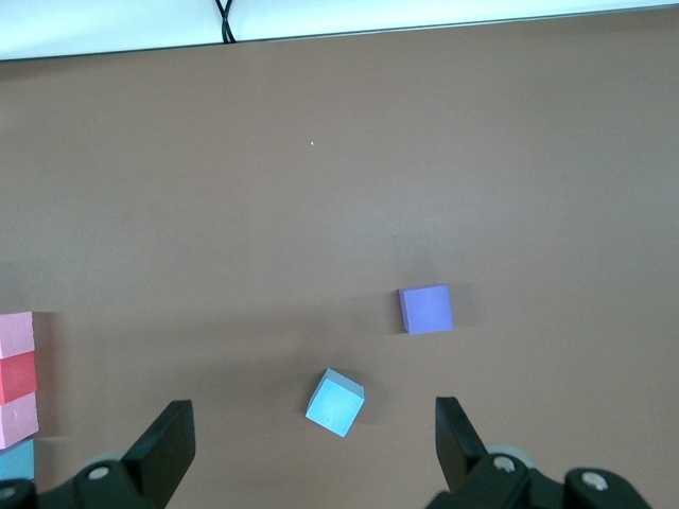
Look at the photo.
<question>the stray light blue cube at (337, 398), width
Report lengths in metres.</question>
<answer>0.063</answer>
